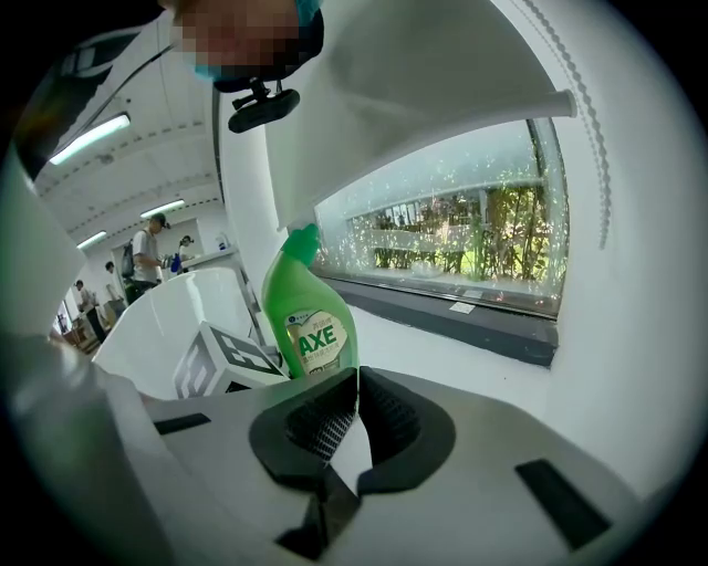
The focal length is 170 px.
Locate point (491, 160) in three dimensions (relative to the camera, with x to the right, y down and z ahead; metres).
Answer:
(0.362, -0.323, 0.308)

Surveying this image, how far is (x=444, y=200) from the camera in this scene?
46.3 centimetres

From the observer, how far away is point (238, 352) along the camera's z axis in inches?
4.26

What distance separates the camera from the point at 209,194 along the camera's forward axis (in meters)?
3.68

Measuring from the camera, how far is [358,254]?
84.8 cm

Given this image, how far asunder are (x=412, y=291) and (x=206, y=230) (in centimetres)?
659.4

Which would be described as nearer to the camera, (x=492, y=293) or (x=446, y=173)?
(x=492, y=293)

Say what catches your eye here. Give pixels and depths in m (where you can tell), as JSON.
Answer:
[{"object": "window", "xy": [464, 239]}, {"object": "dark sill", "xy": [444, 304], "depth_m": 0.339}]

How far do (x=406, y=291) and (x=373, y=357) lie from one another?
219 millimetres

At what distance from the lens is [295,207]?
444 mm

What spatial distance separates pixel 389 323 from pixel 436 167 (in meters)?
0.50

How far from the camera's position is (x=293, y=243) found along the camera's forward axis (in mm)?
146

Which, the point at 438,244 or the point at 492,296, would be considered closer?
the point at 492,296

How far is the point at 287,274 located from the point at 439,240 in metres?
0.53

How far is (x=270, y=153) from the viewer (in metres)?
0.54

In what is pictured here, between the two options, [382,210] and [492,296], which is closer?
[492,296]

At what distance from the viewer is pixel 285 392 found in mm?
69

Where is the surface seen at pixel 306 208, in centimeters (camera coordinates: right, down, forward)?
(-12.0, -18.6, 38.9)
